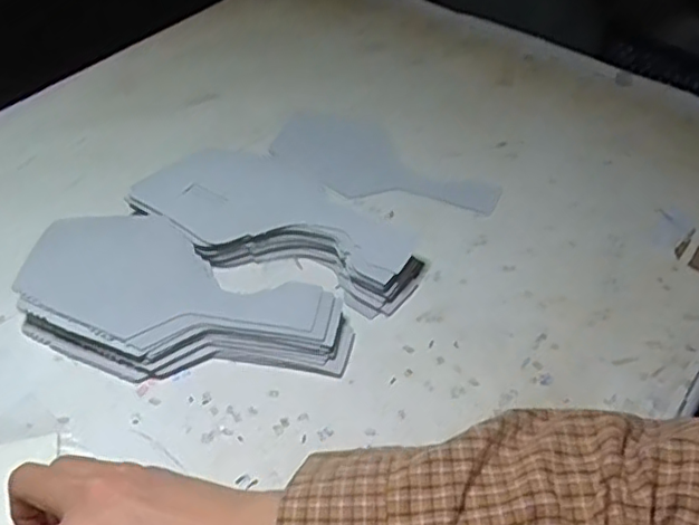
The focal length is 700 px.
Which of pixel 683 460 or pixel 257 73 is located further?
pixel 257 73

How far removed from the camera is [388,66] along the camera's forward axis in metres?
0.72

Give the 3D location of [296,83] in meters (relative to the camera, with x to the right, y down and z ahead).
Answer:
(-0.052, -0.177, 0.692)

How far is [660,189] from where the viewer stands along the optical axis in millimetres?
588

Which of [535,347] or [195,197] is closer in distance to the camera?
[535,347]

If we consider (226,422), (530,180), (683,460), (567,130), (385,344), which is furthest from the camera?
(567,130)

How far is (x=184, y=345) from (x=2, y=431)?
0.378 feet

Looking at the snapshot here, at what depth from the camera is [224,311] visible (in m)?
0.45

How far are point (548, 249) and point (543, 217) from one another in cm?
3.6

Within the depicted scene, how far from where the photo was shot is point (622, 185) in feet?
1.89

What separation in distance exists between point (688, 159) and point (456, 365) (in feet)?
1.15

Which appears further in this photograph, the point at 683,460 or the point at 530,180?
the point at 530,180

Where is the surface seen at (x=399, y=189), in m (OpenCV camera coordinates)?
(0.041, -0.060, 0.574)

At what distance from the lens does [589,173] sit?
592mm

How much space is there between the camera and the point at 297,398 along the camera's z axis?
433mm

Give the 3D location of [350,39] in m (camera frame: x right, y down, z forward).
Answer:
(0.001, -0.246, 0.773)

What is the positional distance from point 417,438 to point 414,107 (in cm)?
35.5

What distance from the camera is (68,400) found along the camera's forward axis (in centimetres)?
42.8

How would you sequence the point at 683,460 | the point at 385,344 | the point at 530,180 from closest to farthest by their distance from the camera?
the point at 683,460 < the point at 385,344 < the point at 530,180

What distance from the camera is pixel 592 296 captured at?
19.60 inches

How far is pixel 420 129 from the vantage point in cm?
64.2

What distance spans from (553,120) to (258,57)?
1.032 ft

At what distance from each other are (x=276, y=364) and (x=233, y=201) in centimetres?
13.3
